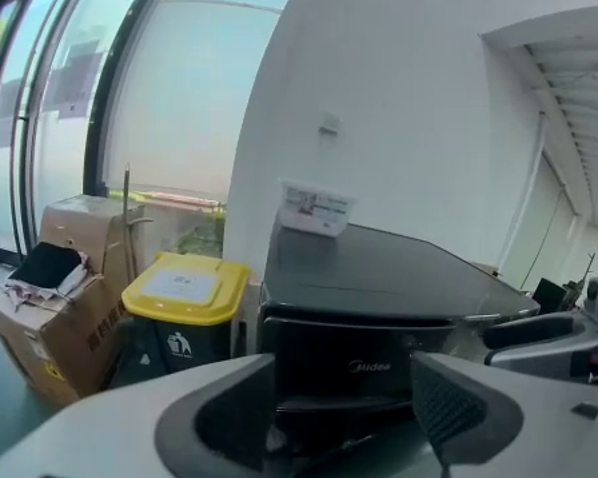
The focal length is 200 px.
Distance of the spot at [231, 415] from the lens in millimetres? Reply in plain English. 70 mm, roughly.
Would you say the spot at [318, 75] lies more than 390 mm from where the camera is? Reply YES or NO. YES
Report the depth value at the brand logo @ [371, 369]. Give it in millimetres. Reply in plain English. 170 mm from the camera.
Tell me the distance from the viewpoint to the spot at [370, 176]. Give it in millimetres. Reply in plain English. 961 mm or so.
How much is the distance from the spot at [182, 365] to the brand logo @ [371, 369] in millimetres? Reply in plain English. Looks like 779 mm.
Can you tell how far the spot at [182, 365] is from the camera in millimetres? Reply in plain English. About 646 mm from the camera.
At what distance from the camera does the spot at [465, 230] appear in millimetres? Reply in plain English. Maybe 1170 mm.
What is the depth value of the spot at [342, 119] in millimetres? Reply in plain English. The camera is 860 mm from the spot at [342, 119].
